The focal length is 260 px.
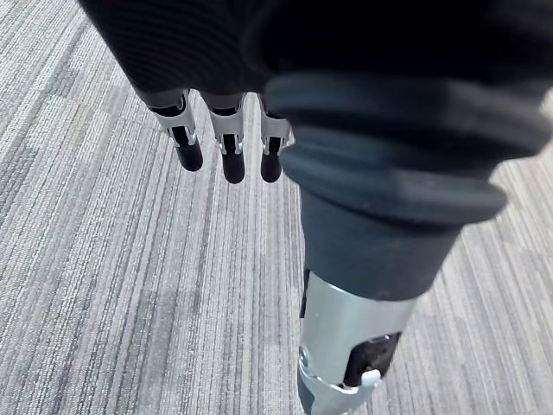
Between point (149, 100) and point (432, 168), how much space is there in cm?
11.3

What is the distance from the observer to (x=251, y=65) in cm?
5.7

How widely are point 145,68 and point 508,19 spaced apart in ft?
0.291

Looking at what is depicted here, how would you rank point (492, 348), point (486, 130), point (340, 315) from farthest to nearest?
point (492, 348) > point (340, 315) > point (486, 130)

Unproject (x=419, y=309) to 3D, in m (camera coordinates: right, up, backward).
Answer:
(0.263, -0.182, -0.506)

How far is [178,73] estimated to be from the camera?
0.074 m

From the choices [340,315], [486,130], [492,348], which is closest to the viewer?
[486,130]

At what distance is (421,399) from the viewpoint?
1.406ft

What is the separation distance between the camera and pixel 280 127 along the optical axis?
14.1cm

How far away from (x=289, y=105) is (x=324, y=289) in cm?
4.4

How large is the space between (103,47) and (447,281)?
2.718 feet

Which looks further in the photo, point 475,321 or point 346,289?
point 475,321

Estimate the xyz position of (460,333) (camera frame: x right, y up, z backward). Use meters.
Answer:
(0.356, -0.237, -0.528)

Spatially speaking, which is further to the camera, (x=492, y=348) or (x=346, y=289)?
(x=492, y=348)

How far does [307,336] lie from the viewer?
7.6cm

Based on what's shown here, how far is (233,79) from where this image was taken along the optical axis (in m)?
0.065

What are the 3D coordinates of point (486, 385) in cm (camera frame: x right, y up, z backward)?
(39.0, -32.6, -50.0)

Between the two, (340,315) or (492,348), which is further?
(492,348)

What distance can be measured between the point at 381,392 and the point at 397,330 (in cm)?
43.7

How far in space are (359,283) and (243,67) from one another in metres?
0.056

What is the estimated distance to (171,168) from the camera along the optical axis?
436 millimetres

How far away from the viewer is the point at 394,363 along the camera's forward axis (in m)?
0.435

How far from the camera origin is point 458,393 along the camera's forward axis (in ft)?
1.523
